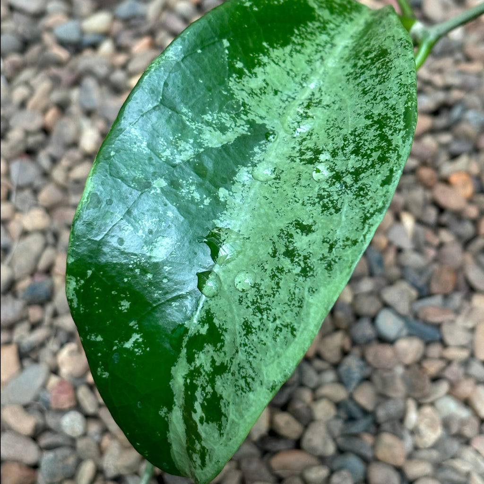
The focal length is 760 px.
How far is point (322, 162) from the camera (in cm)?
17.1
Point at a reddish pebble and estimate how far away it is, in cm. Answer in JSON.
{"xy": [63, 396], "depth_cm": 22.9}
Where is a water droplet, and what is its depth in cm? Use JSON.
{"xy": [223, 244], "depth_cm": 16.7}
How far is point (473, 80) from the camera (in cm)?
28.3
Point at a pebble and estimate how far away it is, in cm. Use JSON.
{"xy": [27, 254], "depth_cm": 25.0}
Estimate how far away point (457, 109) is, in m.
0.28
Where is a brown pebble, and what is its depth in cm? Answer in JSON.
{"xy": [293, 461], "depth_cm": 21.8}
